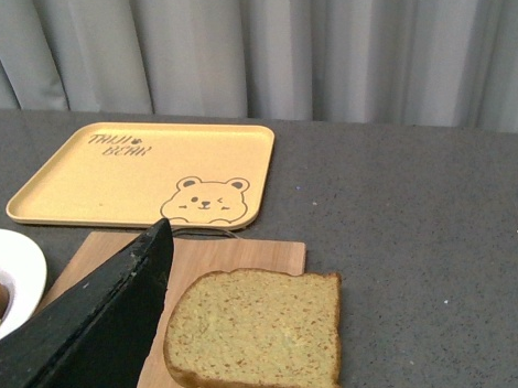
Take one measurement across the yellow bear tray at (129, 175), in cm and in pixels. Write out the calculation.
Physical size ≈ 30.9 cm
Edges: (36, 172), (265, 177)
Apparent size = √((265 − 36)² + (177 − 172)²) = 229 px
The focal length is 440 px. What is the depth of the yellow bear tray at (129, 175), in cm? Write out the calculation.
Distance = focal length × physical size ÷ apparent size = 440 × 30.9 ÷ 229 = 59.4 cm
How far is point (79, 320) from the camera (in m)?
0.068
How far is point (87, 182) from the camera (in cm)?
58.4
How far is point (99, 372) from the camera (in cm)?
7.2
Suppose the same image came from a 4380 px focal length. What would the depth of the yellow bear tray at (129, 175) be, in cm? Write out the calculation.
Distance = focal length × physical size ÷ apparent size = 4380 × 30.9 ÷ 229 = 591.0 cm
